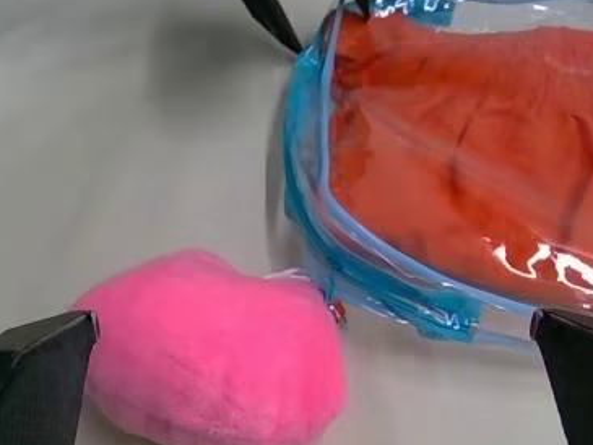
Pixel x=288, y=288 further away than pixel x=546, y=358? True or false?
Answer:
true
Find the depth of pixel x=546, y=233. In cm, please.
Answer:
around 26.2 cm
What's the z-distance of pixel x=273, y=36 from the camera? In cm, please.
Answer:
around 39.3 cm
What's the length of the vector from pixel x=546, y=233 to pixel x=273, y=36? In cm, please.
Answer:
around 20.8 cm
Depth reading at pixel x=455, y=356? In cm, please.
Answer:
around 23.9 cm
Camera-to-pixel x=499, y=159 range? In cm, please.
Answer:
around 29.4 cm
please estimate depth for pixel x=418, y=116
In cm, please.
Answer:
around 31.4 cm
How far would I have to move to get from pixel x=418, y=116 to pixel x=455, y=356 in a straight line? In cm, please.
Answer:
around 12.5 cm
